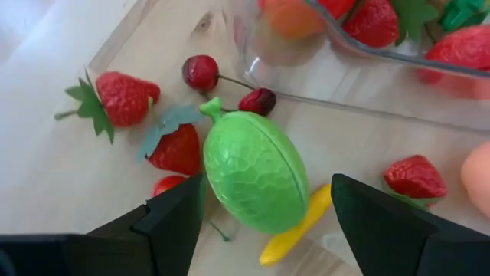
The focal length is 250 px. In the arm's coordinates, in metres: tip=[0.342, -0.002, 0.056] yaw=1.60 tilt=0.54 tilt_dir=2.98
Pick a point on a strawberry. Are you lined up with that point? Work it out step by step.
Strawberry: at (176, 156)
Spot straight below the gripper: (254, 184)
Offset right in the picture ≈ -0.046 m
Offset up in the picture ≈ 0.015 m
Picture right, in the arm's axes = (cos(yaw), sin(yaw)) = (cos(1.60), sin(1.60)) = (-0.029, 1.000)
Picture up, in the arm's axes = (-sin(yaw), cos(yaw)) = (-1.000, -0.029)
Move = offset right × picture right + offset up × picture up = -0.046 × (-0.029, 1.000) + 0.015 × (-1.000, -0.029) = (-0.014, -0.046) m
Target = tip + move = (0.342, -0.002) + (-0.014, -0.046) = (0.328, -0.048) m
Distance to move = √((-0.014)² + (-0.046)²) = 0.048 m
Lined up (within 0.02 m)? 0.048 ≥ 0.02, so no
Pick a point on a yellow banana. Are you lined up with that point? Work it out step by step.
Yellow banana: at (283, 241)
Spot straight below the gripper: (254, 184)
Offset right in the picture ≈ 0.016 m
Offset up in the picture ≈ -0.033 m
Picture right, in the arm's axes = (cos(yaw), sin(yaw)) = (cos(1.60), sin(1.60)) = (-0.029, 1.000)
Picture up, in the arm's axes = (-sin(yaw), cos(yaw)) = (-1.000, -0.029)
Move = offset right × picture right + offset up × picture up = 0.016 × (-0.029, 1.000) + (-0.033) × (-1.000, -0.029) = (0.033, 0.017) m
Target = tip + move = (0.342, -0.002) + (0.033, 0.017) = (0.375, 0.015) m
Distance to move = √(0.033² + 0.017²) = 0.037 m
Lined up (within 0.02 m)? 0.037 ≥ 0.02, so no
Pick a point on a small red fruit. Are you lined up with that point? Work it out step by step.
Small red fruit: at (200, 68)
Spot straight below the gripper: (254, 184)
Offset right in the picture ≈ -0.035 m
Offset up in the picture ≈ 0.068 m
Picture right, in the arm's axes = (cos(yaw), sin(yaw)) = (cos(1.60), sin(1.60)) = (-0.029, 1.000)
Picture up, in the arm's axes = (-sin(yaw), cos(yaw)) = (-1.000, -0.029)
Move = offset right × picture right + offset up × picture up = -0.035 × (-0.029, 1.000) + 0.068 × (-1.000, -0.029) = (-0.067, -0.037) m
Target = tip + move = (0.342, -0.002) + (-0.067, -0.037) = (0.275, -0.039) m
Distance to move = √((-0.067)² + (-0.037)²) = 0.077 m
Lined up (within 0.02 m)? 0.077 ≥ 0.02, so no
